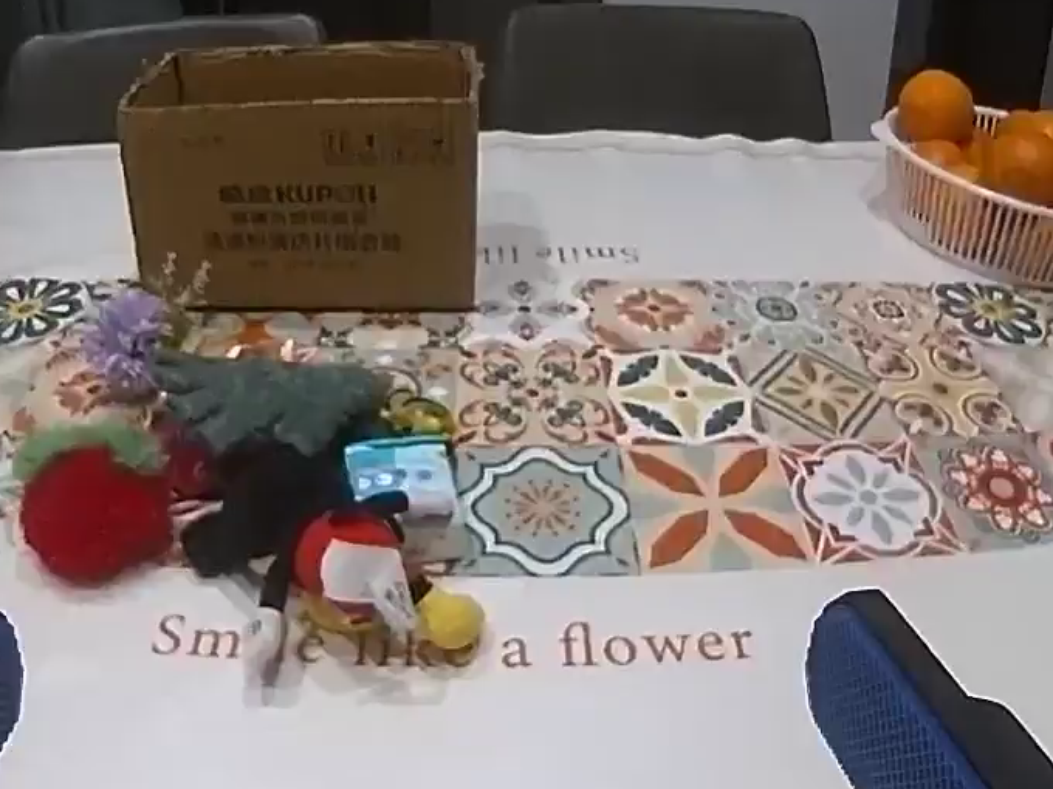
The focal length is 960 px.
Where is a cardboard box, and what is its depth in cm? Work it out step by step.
Position in the image: (315, 178)
Edge pixels: (126, 176), (476, 176)
Span in pixels = 476 - 126 = 350 px
True span ≈ 22.9 cm
Depth = focal length × true span / span in pixels = 960 × 22.9 / 350 = 62.8 cm
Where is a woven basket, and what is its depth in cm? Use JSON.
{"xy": [977, 228], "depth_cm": 66.8}
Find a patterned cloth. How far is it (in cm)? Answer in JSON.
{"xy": [632, 423], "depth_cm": 54.5}
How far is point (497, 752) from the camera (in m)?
0.36
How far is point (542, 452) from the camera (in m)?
0.53
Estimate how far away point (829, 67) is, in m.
1.68
